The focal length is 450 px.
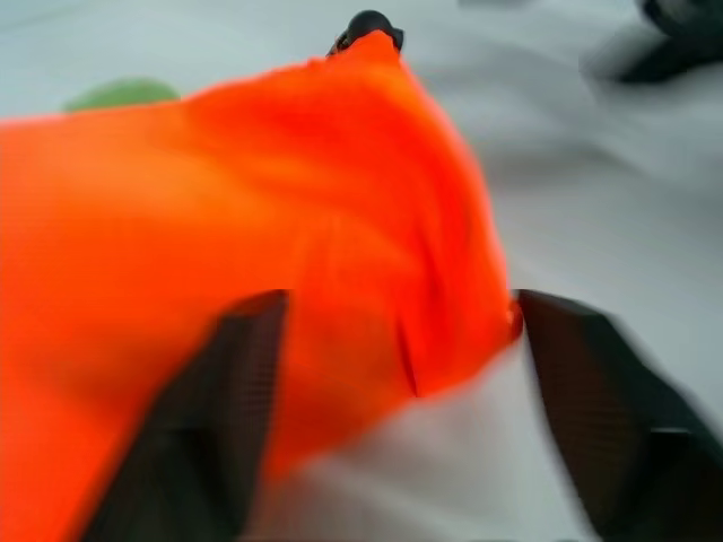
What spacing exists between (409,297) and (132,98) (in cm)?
18.6

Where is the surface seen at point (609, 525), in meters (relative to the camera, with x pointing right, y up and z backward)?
(0.038, -0.039, -0.068)

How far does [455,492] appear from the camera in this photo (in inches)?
4.50

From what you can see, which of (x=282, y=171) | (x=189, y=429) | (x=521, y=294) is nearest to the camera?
(x=189, y=429)

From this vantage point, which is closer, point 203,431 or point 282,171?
point 203,431

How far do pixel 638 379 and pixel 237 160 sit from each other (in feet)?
0.426

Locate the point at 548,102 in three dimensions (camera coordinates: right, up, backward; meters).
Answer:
(0.106, 0.097, -0.251)

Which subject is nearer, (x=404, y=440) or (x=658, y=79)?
(x=404, y=440)

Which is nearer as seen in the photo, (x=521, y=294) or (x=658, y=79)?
(x=521, y=294)

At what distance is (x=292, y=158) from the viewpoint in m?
0.146

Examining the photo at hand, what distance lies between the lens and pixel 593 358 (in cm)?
7.2

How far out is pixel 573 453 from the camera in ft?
0.251

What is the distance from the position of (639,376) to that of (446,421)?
0.201 feet

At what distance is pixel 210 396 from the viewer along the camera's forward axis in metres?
0.065

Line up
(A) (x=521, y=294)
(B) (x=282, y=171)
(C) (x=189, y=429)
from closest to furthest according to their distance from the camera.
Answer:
(C) (x=189, y=429) → (A) (x=521, y=294) → (B) (x=282, y=171)

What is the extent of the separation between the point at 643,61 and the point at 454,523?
173mm

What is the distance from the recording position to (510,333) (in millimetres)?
102

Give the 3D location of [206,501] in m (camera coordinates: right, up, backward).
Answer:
(-0.022, -0.033, -0.064)

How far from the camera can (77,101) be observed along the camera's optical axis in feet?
0.712

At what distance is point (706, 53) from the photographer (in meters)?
0.153

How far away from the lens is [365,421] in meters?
0.121

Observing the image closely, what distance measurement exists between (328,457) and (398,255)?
5.7 centimetres

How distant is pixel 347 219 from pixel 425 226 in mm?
25
